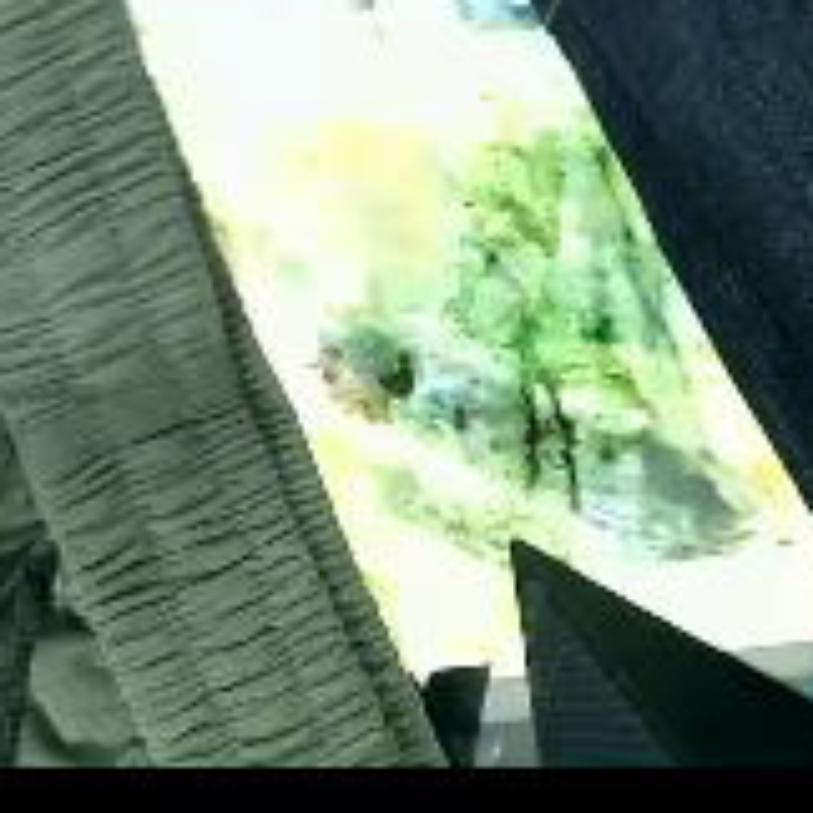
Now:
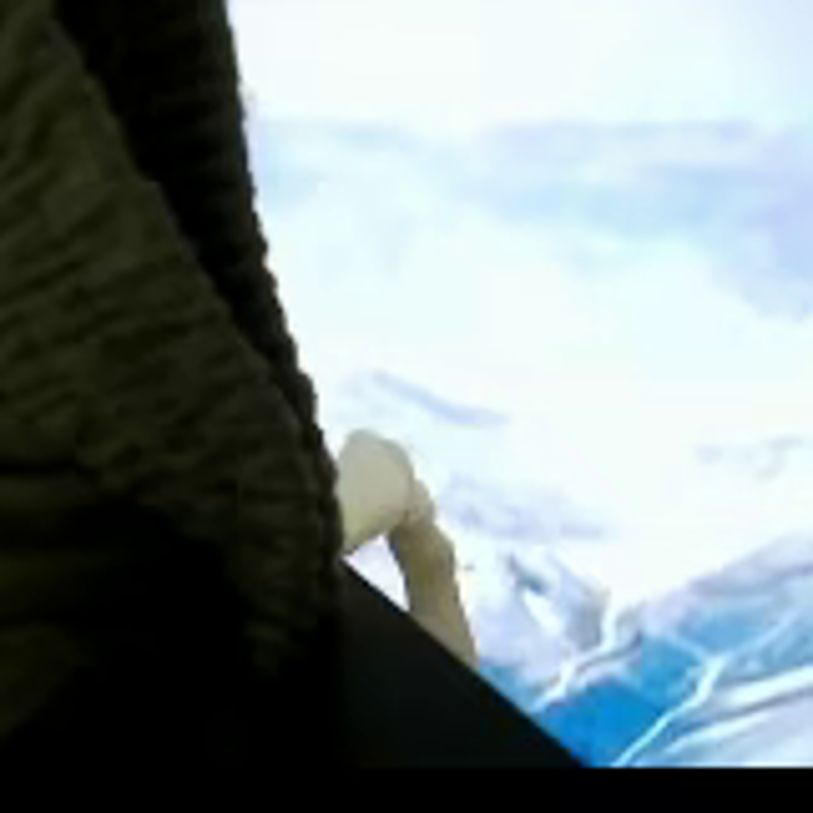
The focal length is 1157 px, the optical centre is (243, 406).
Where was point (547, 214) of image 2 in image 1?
out of view
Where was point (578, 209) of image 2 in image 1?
out of view
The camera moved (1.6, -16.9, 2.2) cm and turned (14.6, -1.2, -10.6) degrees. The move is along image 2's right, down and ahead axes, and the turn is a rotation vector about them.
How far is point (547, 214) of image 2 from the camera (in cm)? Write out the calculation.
Same point in image 1: out of view, so can't triangulate
Estimated depth ≈ 27.5 cm
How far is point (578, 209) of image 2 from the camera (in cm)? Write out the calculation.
Same point in image 1: out of view, so can't triangulate
Estimated depth ≈ 27.4 cm
